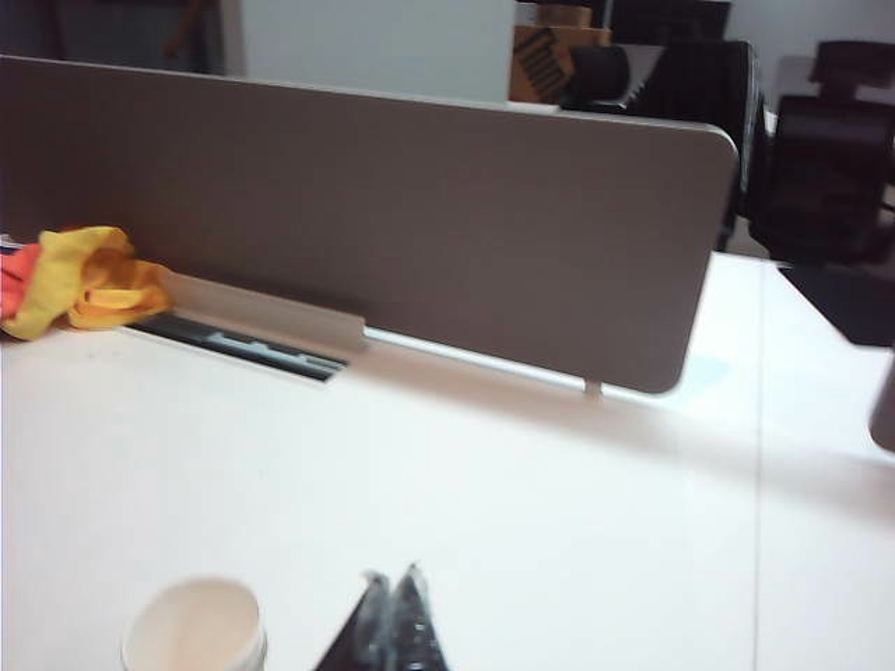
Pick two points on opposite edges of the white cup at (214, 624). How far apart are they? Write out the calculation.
Real size ≈ 6.9 cm
Endpoints: (132, 624), (260, 624)
Size in the image = 260 - 132 = 128 px
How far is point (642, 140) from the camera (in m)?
0.65
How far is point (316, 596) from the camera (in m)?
0.52
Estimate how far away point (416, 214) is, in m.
0.79
